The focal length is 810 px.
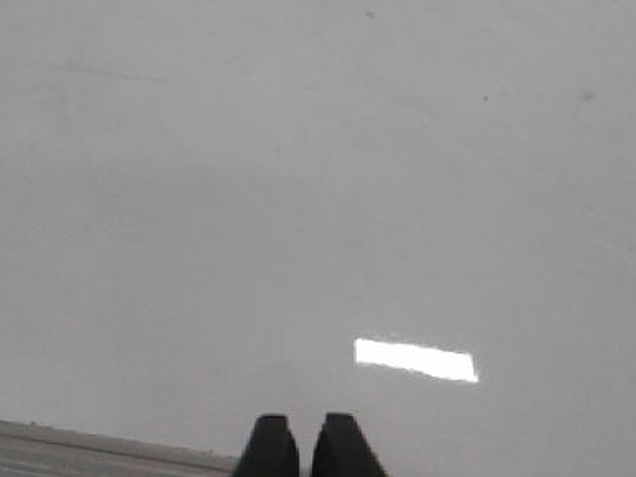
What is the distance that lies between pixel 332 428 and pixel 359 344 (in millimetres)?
62

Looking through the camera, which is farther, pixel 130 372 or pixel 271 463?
pixel 130 372

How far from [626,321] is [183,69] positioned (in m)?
0.106

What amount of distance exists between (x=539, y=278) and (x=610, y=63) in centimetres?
4.7

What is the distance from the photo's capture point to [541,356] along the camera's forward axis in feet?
0.551

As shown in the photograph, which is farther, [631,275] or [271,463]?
[631,275]

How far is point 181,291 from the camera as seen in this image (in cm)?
16.8

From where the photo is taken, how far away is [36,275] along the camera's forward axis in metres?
0.168

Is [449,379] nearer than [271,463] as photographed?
No

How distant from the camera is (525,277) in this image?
0.169 meters

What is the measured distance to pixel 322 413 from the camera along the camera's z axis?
0.167m

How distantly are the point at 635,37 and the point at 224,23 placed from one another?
86 millimetres

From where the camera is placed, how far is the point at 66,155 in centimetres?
17.0

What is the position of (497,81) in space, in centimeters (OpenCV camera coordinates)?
(3.8, -3.3, 17.1)

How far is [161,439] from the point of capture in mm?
167

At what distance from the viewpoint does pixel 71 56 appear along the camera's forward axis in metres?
0.172

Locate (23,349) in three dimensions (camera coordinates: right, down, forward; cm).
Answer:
(-6.1, 2.3, 16.7)

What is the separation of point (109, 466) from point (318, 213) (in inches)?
2.64

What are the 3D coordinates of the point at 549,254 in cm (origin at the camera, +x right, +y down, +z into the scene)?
(4.8, 0.3, 16.9)

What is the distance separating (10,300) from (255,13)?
0.079 metres

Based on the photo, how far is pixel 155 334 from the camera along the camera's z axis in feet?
0.550
